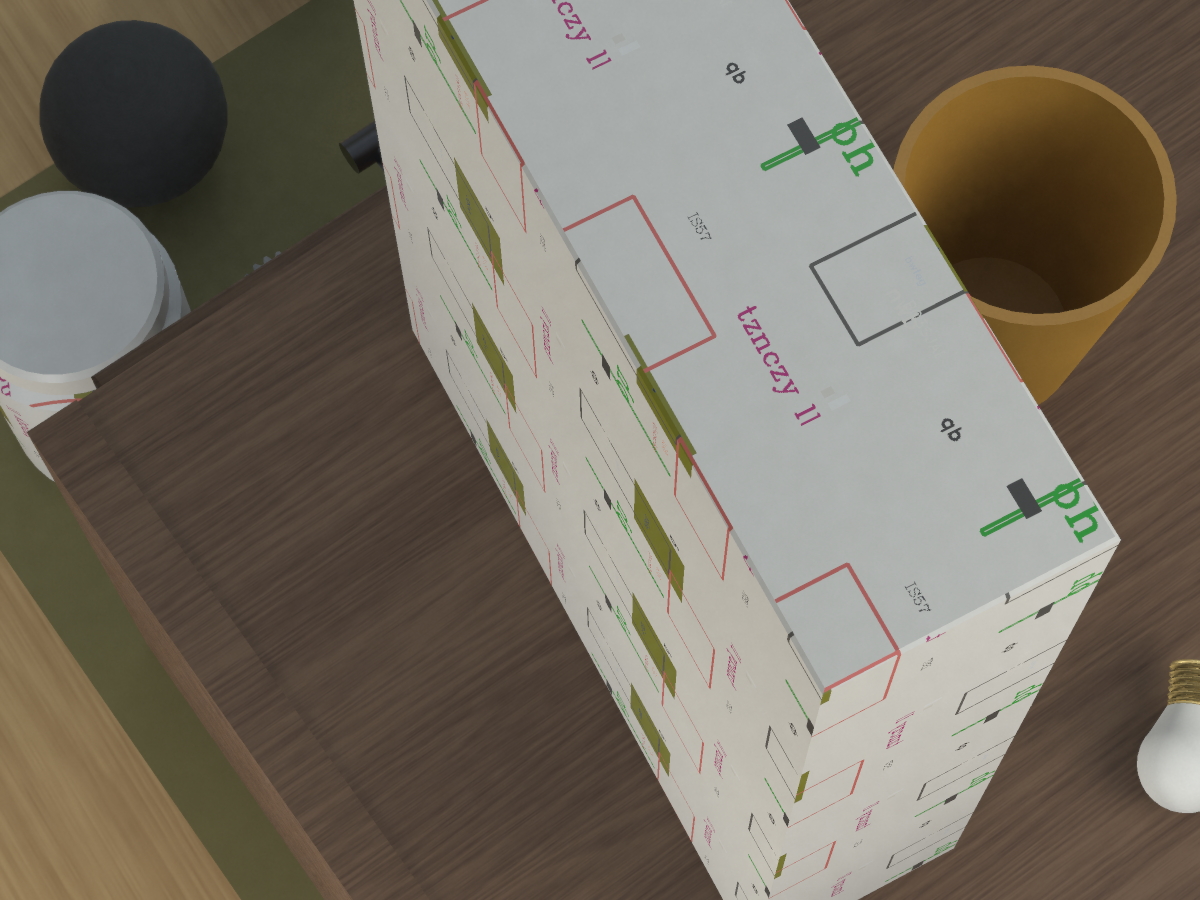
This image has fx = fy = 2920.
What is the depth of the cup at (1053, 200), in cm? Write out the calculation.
Physical span ≈ 7.0 cm
Endpoints: (977, 75), (1121, 309)
Span in the image = √((1121 − 977)² + (309 − 75)²) = 275 px
Depth = focal length × physical span ÷ span in the image = 2920 × 7.0 ÷ 275 = 74.3 cm
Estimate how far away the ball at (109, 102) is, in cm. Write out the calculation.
Physical span ≈ 6.4 cm
Endpoints: (45, 79), (222, 144)
Span in the image = √((222 − 45)² + (144 − 79)²) = 189 px
Depth = focal length × physical span ÷ span in the image = 2920 × 6.4 ÷ 189 = 98.9 cm
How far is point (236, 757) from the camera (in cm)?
88.5
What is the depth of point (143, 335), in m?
0.915
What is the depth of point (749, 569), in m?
0.504
